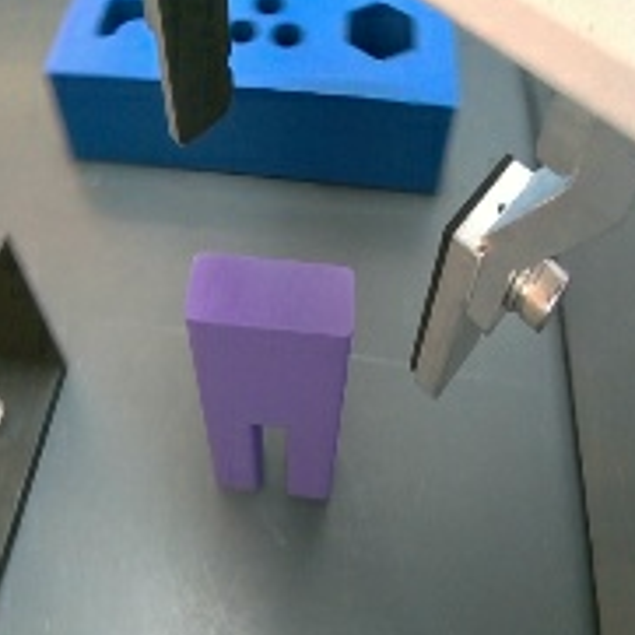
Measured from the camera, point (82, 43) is 30.5 centimetres away.
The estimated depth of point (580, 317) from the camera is 28.2 centimetres.
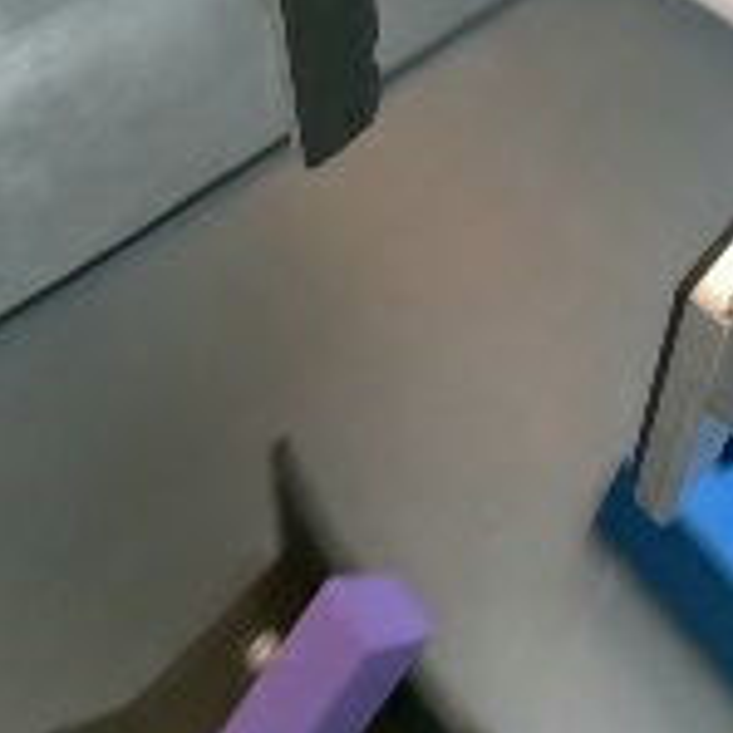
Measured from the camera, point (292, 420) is 35.8 centimetres away.
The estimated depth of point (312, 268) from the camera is 39.8 centimetres.
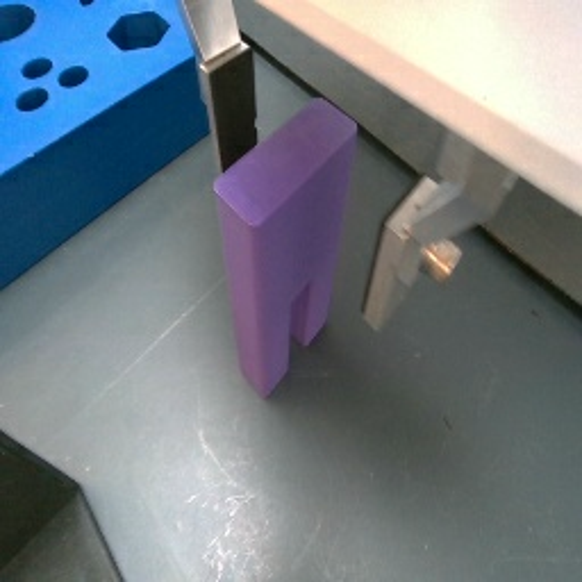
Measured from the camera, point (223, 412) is 18.3 centimetres away.
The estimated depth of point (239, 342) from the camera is 16.7 centimetres.
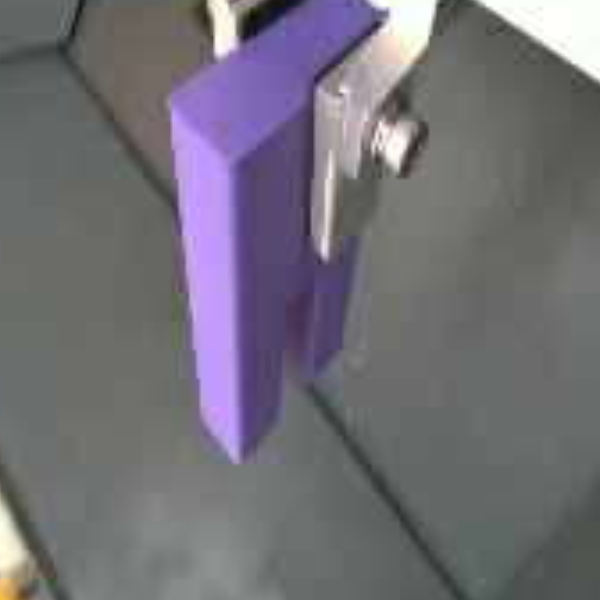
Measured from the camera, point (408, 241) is 38.2 centimetres away.
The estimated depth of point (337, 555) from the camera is 38.6 centimetres.
